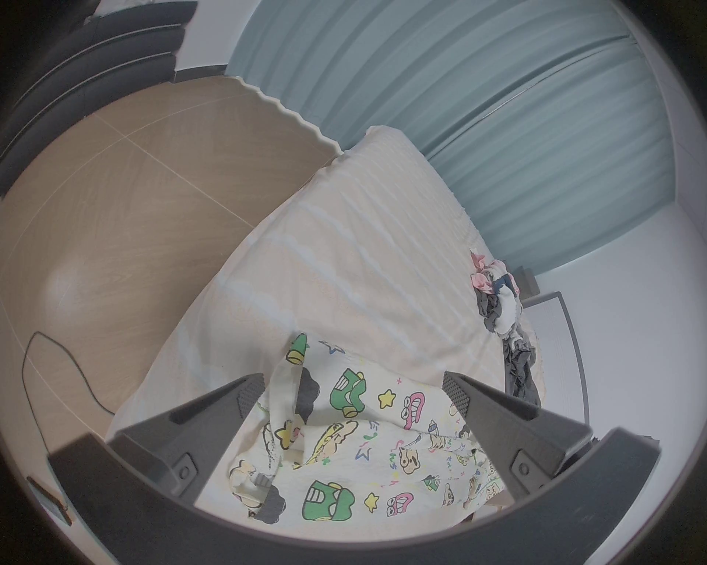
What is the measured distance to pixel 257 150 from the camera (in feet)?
2.515

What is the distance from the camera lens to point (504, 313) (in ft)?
1.735

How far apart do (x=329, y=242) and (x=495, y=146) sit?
4.710 feet

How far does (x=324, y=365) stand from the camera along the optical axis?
0.519 ft

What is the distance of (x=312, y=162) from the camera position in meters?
1.004

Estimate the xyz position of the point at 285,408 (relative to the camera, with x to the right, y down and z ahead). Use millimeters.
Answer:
(-52, 97, 126)

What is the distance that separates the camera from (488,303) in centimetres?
58.1

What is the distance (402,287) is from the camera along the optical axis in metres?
0.309

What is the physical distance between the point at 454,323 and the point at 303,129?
1.457 meters

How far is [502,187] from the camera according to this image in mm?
1088

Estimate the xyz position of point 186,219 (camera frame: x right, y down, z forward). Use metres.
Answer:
(-0.540, -0.206, 0.481)

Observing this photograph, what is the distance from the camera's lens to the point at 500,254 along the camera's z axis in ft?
5.074

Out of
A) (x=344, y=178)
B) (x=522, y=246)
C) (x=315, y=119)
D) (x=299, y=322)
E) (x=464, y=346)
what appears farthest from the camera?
(x=522, y=246)

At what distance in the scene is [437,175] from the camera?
0.964m

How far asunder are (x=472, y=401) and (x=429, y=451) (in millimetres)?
219

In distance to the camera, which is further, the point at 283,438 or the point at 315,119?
the point at 315,119

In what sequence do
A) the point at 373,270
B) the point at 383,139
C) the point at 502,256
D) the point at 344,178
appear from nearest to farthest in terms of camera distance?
the point at 373,270 < the point at 344,178 < the point at 383,139 < the point at 502,256

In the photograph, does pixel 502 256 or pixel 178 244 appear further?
pixel 502 256

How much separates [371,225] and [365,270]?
0.099 m

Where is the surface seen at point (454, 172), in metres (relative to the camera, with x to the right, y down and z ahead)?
(0.719, -0.781, 1.136)

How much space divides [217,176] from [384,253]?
0.750 meters

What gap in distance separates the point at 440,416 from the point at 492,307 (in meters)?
0.488

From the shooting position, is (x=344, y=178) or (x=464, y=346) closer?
(x=344, y=178)
